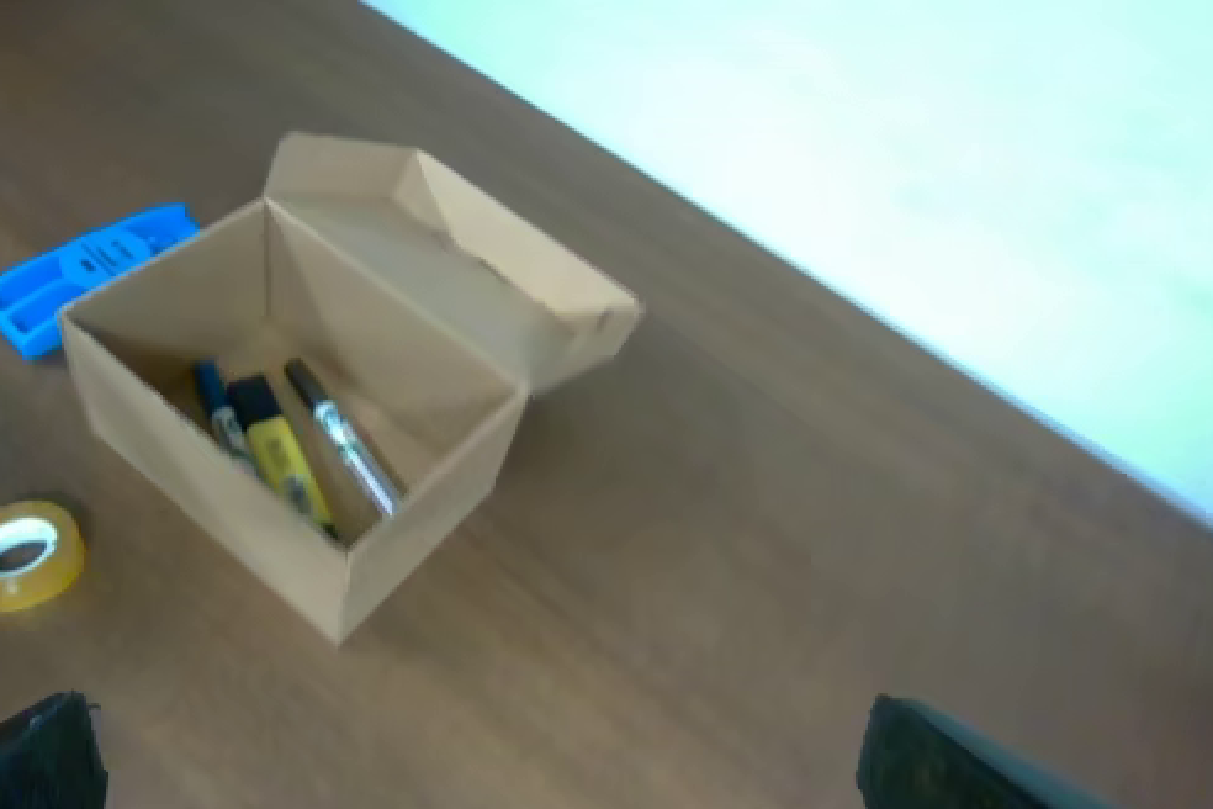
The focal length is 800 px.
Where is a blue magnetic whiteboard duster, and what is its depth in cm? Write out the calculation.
Location: (65, 272)
Opposite edges: (1, 329), (184, 207)
Apparent size = √((184 - 1)² + (329 - 207)²) = 220 px
True size ≈ 14.7 cm
Depth = focal length · true size / apparent size = 800 · 14.7 / 220 = 53.5 cm
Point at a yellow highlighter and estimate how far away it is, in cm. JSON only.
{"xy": [274, 445], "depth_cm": 46.2}
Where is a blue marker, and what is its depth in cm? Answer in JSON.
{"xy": [208, 378], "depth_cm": 48.3}
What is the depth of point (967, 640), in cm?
49.8
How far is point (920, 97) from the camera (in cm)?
55.1
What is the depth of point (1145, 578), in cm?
55.8
